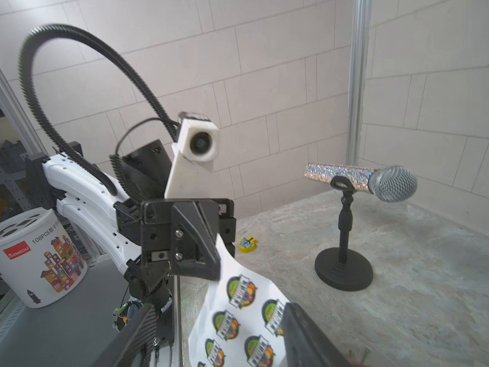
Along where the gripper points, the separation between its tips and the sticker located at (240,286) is 2.5 cm.
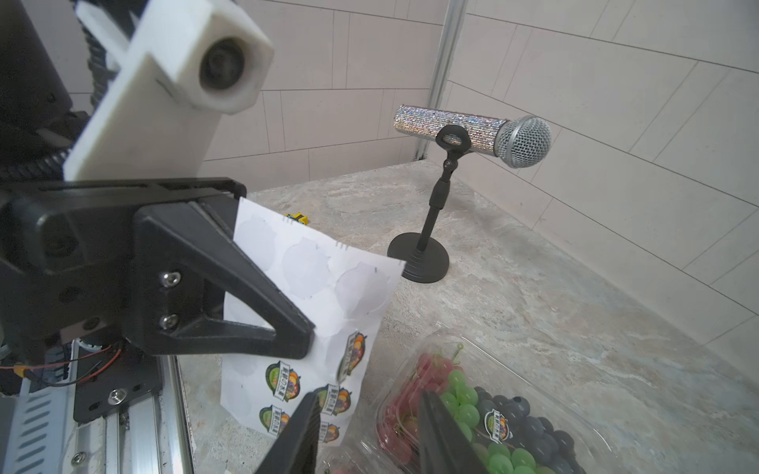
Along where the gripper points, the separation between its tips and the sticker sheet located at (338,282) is 2.3 cm.
